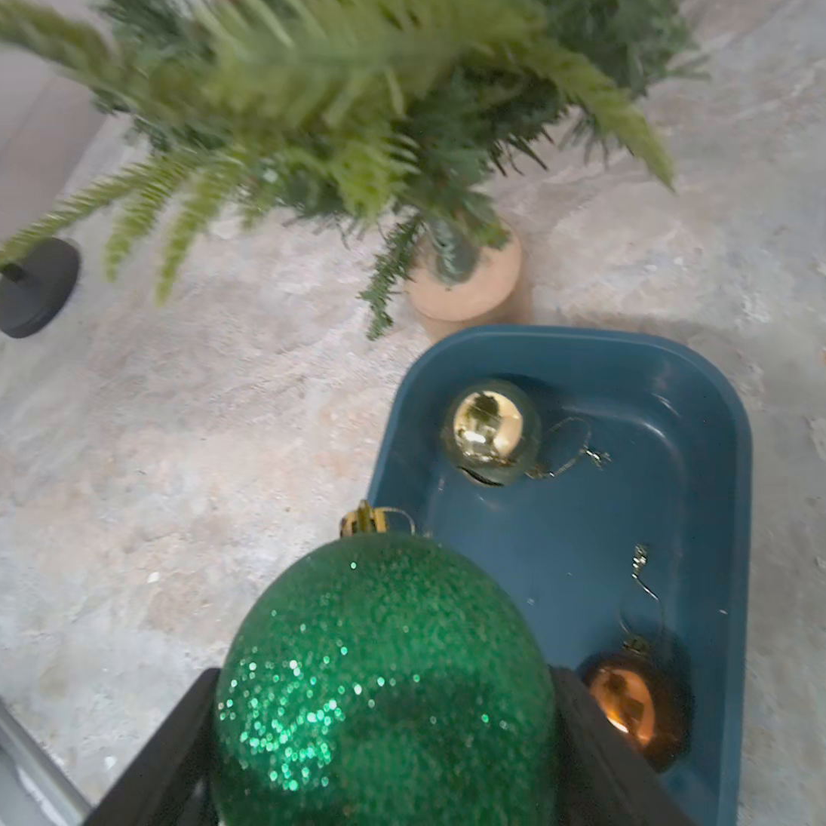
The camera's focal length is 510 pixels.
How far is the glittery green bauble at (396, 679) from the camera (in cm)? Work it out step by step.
Real span: about 5.4 cm
Edges: (219, 679), (550, 679)
Apparent span = 550 - 219 = 331 px
Distance from the camera = focal length * real span / apparent span = 510 * 5.4 / 331 = 8.3 cm
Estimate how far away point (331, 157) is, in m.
0.127
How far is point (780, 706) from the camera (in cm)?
23.3
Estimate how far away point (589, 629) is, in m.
0.271
